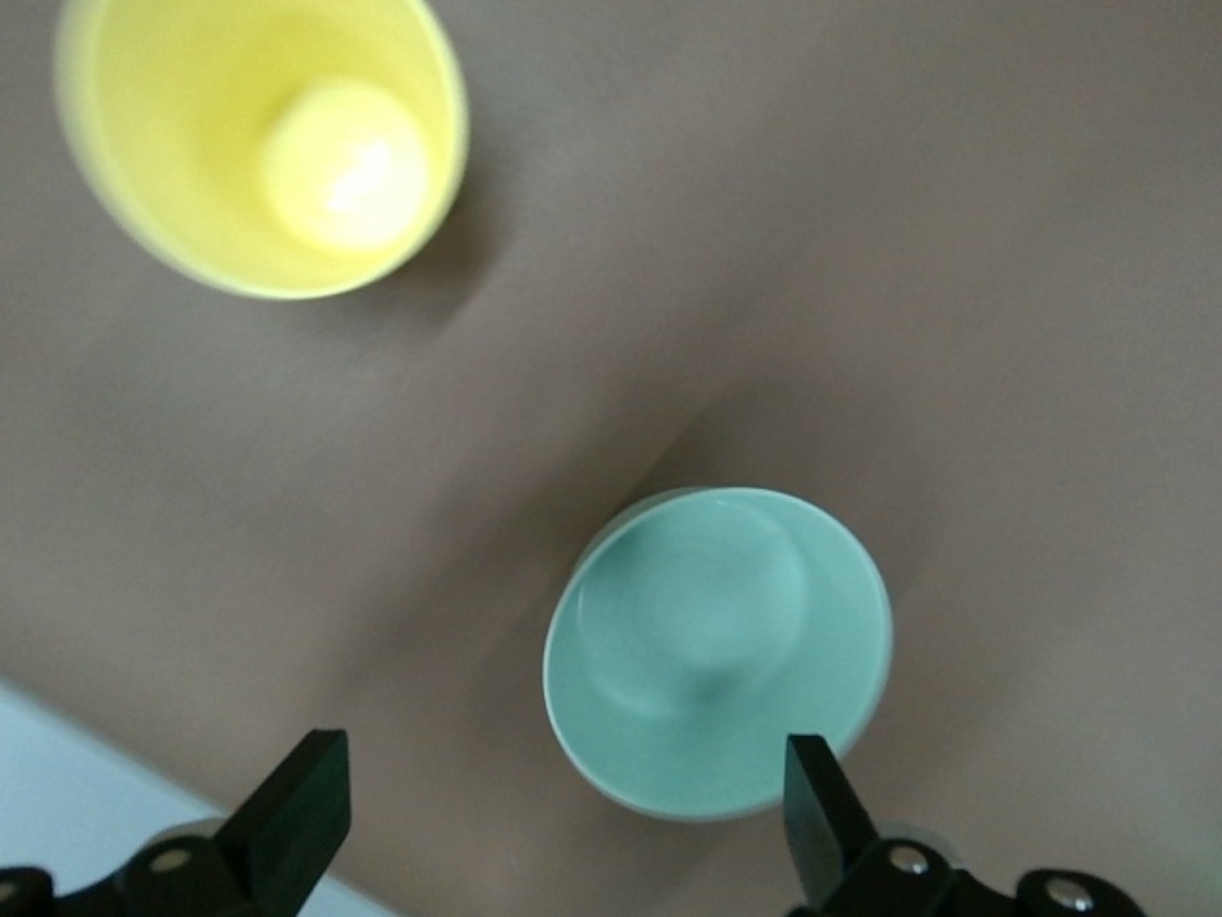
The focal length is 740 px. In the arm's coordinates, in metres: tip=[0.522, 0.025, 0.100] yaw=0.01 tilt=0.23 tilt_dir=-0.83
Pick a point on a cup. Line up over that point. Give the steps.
Cup: pixel (722, 619)
Going straight down, the gripper lands at: (543, 573)
Error right in the picture ≈ 0.064 m
Error up in the picture ≈ -0.022 m
Picture right, in the arm's axes = (cos(yaw), sin(yaw)) = (cos(0.01), sin(0.01)) = (1.000, 0.010)
Picture up, in the arm's axes = (-sin(yaw), cos(yaw)) = (-0.010, 1.000)
Move = error right × picture right + error up × picture up = 0.064 × (1.000, 0.010) + (-0.022) × (-0.010, 1.000) = (0.064, -0.021) m
Goal = tip + move = (0.522, 0.025) + (0.064, -0.021) = (0.586, 0.004) m
Length of the move = √(0.064² + (-0.021)²) = 0.067 m
Lined up to begin with (within 0.02 m)? 0.067 ≥ 0.02, so no
